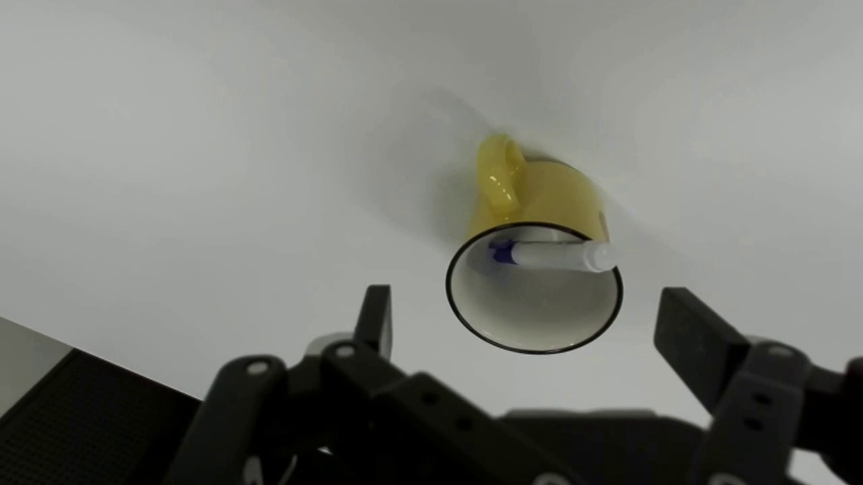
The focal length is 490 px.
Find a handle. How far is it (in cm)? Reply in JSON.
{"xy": [499, 176], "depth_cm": 25.9}
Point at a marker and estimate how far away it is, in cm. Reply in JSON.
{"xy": [553, 256], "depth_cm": 26.1}
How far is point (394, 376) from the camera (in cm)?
10.2
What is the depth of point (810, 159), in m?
0.28
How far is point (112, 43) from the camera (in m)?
0.33
